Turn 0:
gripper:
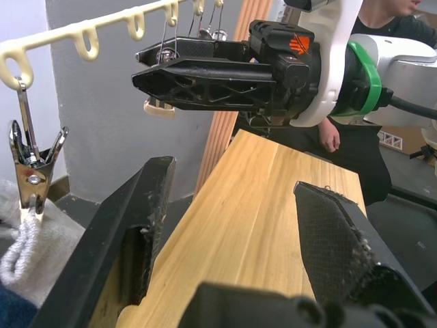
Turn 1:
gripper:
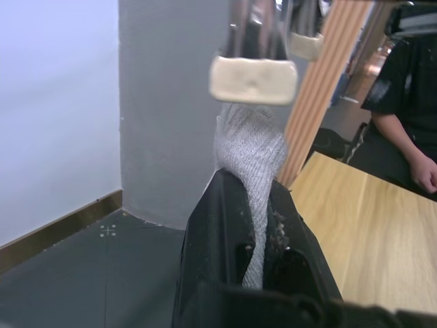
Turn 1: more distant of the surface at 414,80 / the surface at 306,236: The surface at 414,80.
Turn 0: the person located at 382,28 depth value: 94.5 centimeters.
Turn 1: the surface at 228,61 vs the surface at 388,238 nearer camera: The surface at 228,61.
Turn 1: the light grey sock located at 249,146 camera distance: 7.8 centimeters.
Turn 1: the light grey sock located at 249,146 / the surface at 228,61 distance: 2.4 centimeters.
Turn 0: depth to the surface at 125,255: 6.1 centimeters.
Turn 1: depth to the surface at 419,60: 84.1 centimeters.
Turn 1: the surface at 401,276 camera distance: 28.3 centimeters.
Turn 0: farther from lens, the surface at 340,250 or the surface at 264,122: The surface at 264,122.
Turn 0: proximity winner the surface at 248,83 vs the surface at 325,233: The surface at 325,233.
